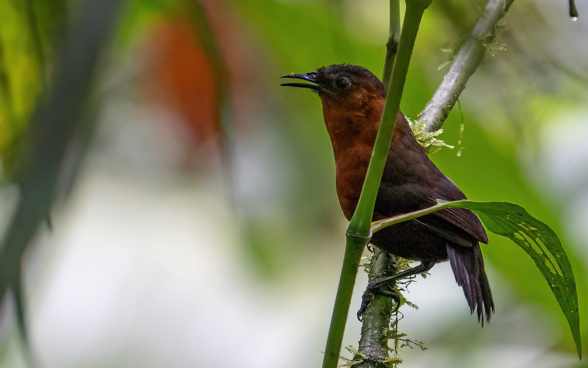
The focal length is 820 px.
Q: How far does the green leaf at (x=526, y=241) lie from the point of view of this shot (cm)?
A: Maybe 45.5 cm.
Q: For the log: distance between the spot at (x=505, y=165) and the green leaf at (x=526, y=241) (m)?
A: About 0.123 m, straight-line.
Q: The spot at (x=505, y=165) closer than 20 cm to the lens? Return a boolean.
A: false
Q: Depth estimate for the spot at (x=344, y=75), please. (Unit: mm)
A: Roughly 673 mm from the viewpoint.
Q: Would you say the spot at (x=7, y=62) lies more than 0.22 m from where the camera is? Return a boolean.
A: true
